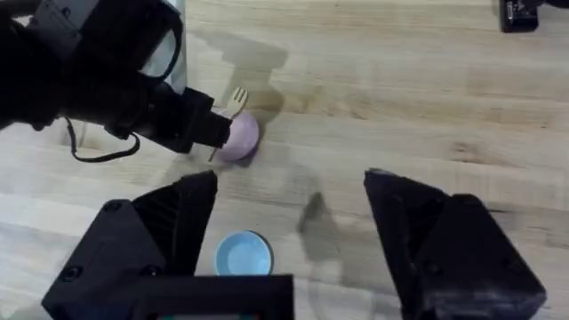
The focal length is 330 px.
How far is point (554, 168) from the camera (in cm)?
40.3
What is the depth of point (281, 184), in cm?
46.0
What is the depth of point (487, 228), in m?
0.119
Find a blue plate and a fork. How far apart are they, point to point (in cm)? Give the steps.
Blue plate: pixel (244, 256), depth ≈ 44.4 cm
Fork: pixel (240, 97), depth ≈ 49.7 cm
Offset across the image ≈ 22.7 cm
Depth offset = 49.7 − 44.4 = 5.3 cm
Straight-line distance = √(offset across the image² + depth offset²) = √(22.7² + 5.3²) = 23.3 cm
